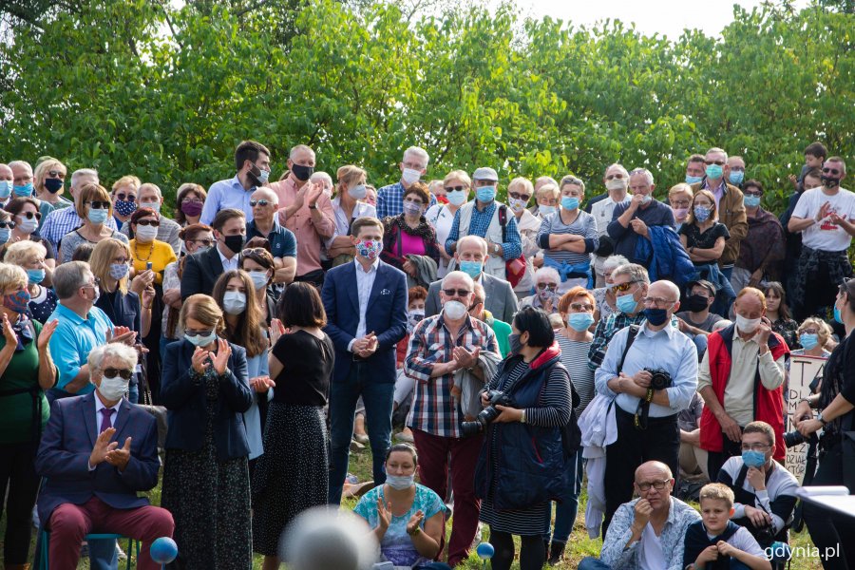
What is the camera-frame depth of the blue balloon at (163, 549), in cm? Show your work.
Opposite edges: (165, 536), (165, 566)
Actual size across the line of sight ≈ 14.5 cm
Size in the image = 566 − 536 = 30 px
Focal length ≈ 1140 px
Distance from the camera = focal length × actual size ÷ size in the image = 1140 × 14.5 ÷ 30 = 551.0 cm
